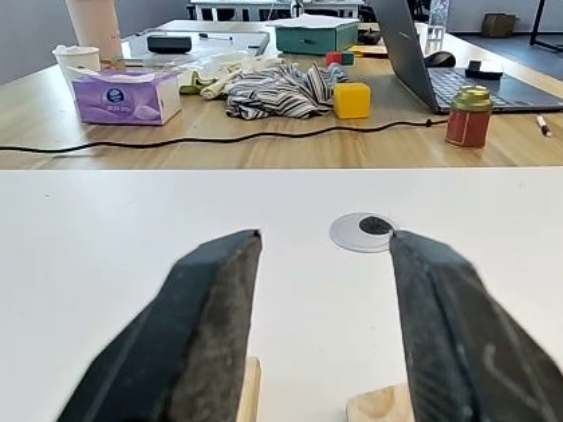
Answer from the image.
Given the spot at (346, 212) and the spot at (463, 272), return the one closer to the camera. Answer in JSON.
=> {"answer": "spot at (463, 272)"}
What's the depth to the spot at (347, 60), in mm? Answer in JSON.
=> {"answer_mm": 882}
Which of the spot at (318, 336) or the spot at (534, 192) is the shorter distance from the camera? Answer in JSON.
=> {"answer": "spot at (318, 336)"}
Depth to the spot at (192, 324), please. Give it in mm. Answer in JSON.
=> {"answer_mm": 64}
